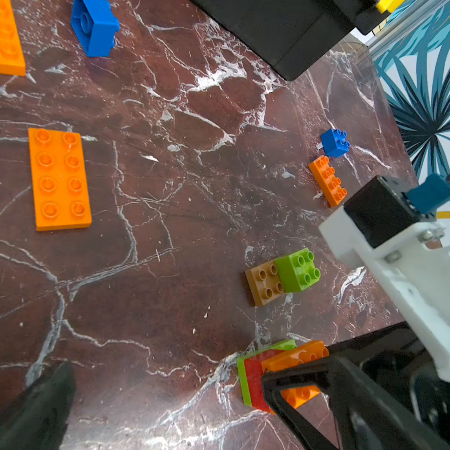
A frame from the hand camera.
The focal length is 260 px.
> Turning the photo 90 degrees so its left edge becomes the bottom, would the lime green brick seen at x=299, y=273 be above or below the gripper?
above
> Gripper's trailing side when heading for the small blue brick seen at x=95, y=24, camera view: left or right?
right
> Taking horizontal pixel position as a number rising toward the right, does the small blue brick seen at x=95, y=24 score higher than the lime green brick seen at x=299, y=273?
no
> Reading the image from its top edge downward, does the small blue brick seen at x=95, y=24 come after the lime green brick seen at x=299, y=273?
no
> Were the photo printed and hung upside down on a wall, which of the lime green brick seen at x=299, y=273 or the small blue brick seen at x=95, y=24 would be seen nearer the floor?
the small blue brick
